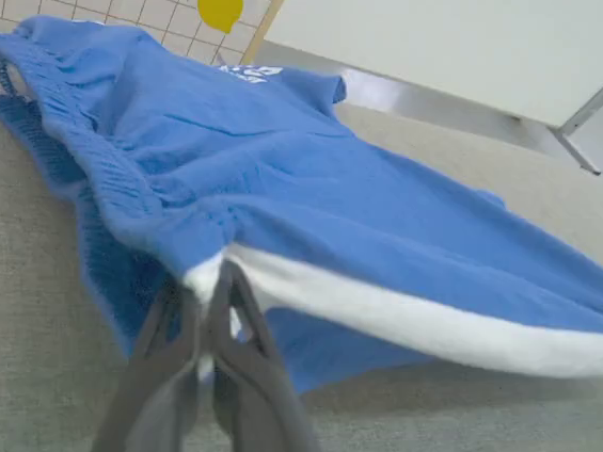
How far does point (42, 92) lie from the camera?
18.4cm

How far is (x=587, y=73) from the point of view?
1.571m

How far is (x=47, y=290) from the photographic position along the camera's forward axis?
0.169 meters

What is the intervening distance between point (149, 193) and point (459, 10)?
120.9cm

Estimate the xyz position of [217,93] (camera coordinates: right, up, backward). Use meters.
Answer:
(-0.038, 0.060, -0.234)

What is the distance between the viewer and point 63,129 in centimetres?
16.8

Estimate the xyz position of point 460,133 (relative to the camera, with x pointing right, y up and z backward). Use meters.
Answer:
(0.137, 0.082, -0.508)

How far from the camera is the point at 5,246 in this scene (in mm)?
171

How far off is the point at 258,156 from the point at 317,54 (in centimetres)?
101.1

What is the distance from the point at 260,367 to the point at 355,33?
3.842ft

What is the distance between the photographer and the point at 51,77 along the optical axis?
0.642ft

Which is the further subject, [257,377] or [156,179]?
[156,179]

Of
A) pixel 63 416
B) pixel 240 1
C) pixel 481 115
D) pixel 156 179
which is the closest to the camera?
pixel 63 416

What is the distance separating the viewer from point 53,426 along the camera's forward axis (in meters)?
0.142

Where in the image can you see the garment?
(272, 188)

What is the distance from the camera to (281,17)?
106.4cm

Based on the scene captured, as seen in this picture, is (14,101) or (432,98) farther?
(432,98)

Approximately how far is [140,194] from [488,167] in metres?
0.372
